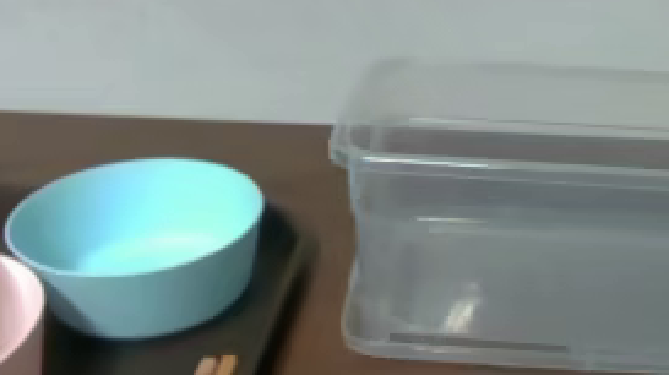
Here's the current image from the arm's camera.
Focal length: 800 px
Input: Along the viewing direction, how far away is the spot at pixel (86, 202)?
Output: around 44.5 centimeters
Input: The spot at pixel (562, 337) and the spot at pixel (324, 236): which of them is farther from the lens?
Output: the spot at pixel (324, 236)
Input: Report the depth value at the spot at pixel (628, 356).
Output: around 35.8 centimeters
